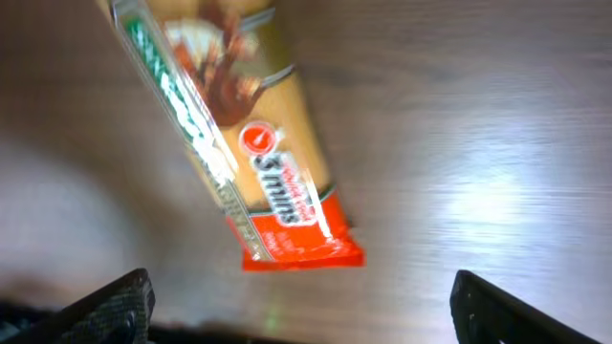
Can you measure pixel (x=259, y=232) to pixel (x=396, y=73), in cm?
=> About 13.1 centimetres.
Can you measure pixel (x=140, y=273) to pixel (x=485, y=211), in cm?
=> About 20.2 centimetres.
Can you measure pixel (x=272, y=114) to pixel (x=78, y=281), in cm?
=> About 38.9 centimetres.
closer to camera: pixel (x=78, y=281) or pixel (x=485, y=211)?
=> Closer: pixel (x=485, y=211)
